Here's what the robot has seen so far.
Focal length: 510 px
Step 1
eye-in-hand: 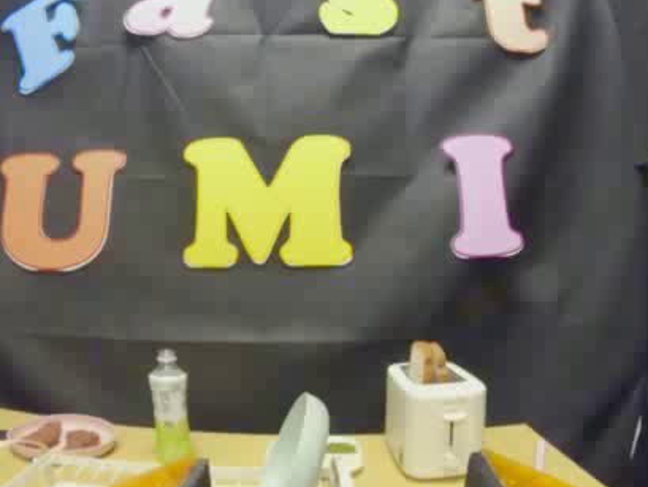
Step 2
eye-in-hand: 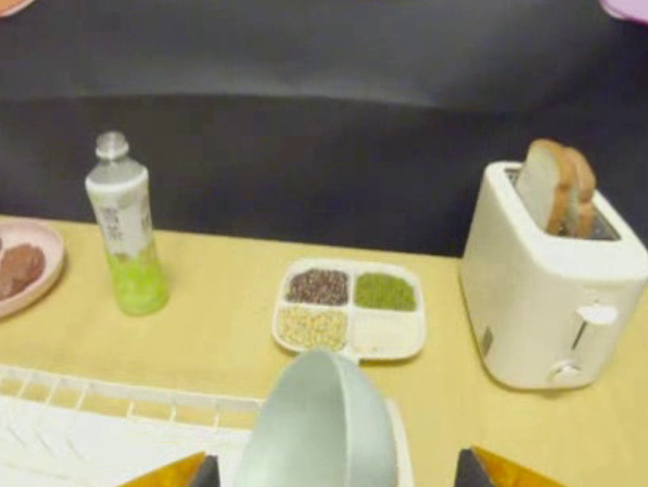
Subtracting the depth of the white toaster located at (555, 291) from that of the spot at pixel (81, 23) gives two hundred seven millimetres.
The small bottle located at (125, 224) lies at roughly four hundred ninety-two millimetres from the camera.
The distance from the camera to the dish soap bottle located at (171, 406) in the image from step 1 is seven hundred seventy-six millimetres.
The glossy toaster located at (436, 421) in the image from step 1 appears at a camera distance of seven hundred millimetres.
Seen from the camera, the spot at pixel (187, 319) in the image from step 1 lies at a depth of one thousand fifty millimetres.
